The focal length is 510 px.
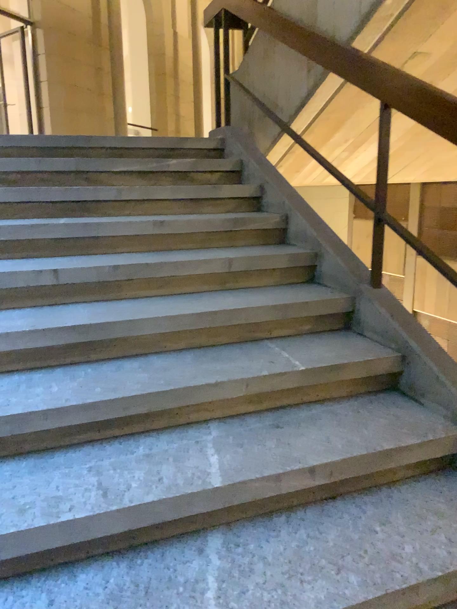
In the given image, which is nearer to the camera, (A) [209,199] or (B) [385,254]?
(B) [385,254]

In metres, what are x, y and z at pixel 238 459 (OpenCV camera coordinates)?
(0.03, 0.46, 1.43)

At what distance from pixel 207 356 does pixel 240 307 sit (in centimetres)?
26

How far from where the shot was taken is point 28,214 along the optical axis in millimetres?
2395

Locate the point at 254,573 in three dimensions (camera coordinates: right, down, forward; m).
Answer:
(0.06, 0.66, 1.21)

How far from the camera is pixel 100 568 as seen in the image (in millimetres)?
1238

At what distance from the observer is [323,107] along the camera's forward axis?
9.31 ft

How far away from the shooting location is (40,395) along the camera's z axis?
1.51 metres

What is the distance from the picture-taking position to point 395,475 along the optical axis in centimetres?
158

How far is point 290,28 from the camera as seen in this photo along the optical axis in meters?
2.45

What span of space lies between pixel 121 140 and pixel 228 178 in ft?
2.26

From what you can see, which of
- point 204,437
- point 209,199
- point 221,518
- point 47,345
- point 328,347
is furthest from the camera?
point 209,199

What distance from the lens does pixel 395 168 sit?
3588 mm

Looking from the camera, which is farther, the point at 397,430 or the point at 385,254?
the point at 385,254

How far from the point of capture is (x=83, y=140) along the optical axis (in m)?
2.96

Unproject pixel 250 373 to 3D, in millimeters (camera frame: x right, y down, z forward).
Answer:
(75, 253, 1688)

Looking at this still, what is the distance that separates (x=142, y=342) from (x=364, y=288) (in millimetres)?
929

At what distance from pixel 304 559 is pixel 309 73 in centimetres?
235

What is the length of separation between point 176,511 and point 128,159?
2.20m

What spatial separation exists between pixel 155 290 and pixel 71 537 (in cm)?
112

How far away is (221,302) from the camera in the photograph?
2.03 m

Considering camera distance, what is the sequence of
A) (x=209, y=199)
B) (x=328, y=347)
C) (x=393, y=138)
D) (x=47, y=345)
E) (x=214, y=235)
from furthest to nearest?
1. (x=393, y=138)
2. (x=209, y=199)
3. (x=214, y=235)
4. (x=328, y=347)
5. (x=47, y=345)

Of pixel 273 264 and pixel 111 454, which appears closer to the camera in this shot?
pixel 111 454
